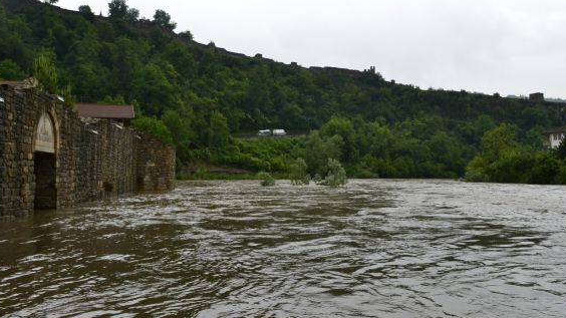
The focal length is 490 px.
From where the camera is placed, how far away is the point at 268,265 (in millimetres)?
5814

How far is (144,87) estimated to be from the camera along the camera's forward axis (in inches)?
3068

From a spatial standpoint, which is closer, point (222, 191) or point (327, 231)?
point (327, 231)

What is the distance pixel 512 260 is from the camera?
6240 millimetres

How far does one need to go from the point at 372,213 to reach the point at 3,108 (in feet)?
29.2

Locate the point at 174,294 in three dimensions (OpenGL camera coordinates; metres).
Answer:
(-0.98, -1.22, -4.40)

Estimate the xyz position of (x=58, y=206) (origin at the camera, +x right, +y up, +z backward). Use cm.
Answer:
(-581, -122, -1268)

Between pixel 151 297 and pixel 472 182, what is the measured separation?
5244cm

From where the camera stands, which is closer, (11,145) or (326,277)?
(326,277)

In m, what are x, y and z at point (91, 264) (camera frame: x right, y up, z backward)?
(-2.24, -1.23, -5.73)

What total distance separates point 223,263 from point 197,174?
50111 millimetres

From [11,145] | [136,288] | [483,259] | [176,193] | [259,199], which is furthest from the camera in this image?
[176,193]

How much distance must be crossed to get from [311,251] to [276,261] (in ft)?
2.97

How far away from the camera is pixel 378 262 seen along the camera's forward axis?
606 centimetres

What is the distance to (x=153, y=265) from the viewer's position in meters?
5.71

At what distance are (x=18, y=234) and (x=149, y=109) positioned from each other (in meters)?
70.6

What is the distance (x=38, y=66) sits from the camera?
47.4m

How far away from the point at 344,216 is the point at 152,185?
15.4 m

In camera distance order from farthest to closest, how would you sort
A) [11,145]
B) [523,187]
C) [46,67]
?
1. [46,67]
2. [523,187]
3. [11,145]

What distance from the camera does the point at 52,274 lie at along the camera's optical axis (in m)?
5.16

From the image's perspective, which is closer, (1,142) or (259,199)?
(1,142)

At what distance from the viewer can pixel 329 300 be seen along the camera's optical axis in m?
4.27

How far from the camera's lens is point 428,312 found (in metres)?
3.94
